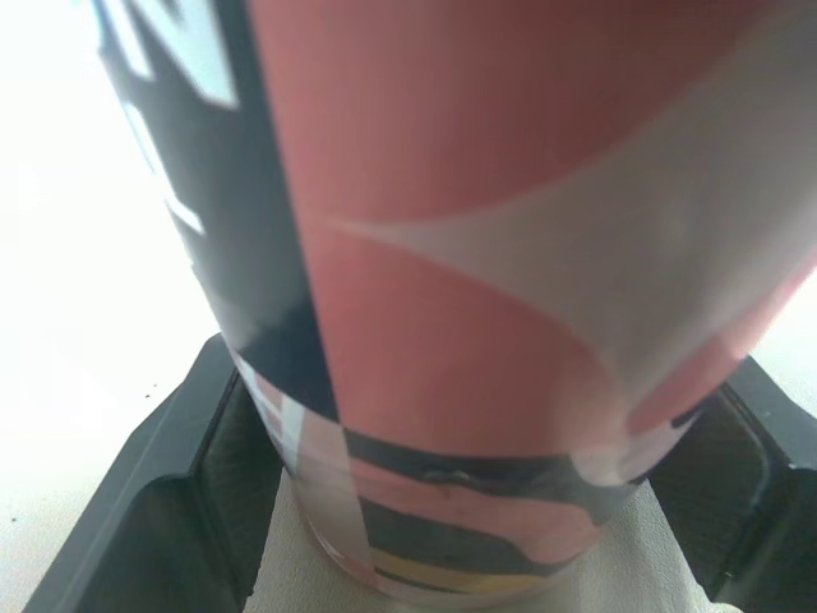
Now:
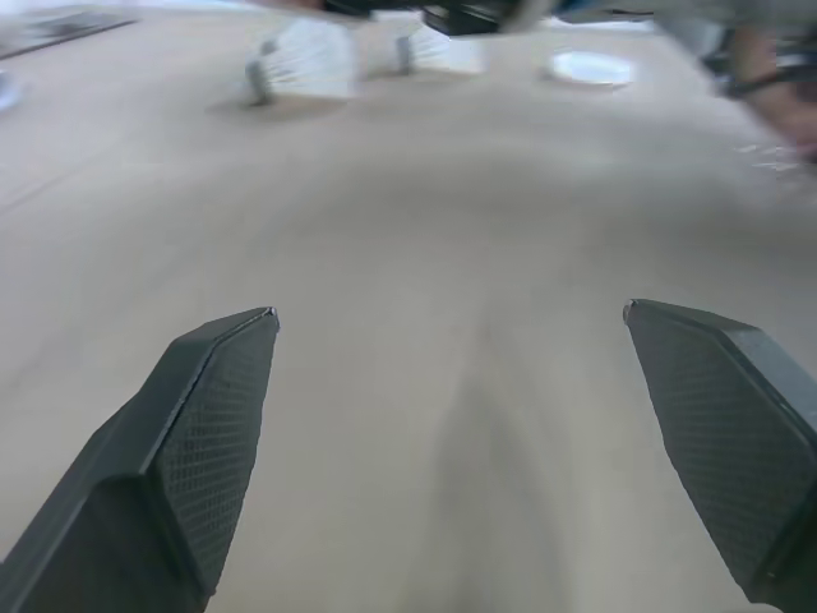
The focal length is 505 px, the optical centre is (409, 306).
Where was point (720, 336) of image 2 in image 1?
on the gripper
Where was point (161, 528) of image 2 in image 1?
on the gripper
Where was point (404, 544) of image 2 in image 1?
out of view
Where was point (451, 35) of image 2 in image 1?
out of view
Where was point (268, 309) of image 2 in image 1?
moved
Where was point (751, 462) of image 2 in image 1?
on the gripper
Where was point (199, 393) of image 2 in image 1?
on the gripper
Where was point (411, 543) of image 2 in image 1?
out of view
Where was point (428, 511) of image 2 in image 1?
out of view
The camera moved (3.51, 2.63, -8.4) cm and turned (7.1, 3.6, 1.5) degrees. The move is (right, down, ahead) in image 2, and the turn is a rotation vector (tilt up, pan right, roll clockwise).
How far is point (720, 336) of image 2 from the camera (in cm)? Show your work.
In image 1: it moves with the camera, so can't triangulate
Depth by eye ≈ 7.2 cm
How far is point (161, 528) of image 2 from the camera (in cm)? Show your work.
In image 1: it moves with the camera, so can't triangulate
Depth by eye ≈ 5.9 cm
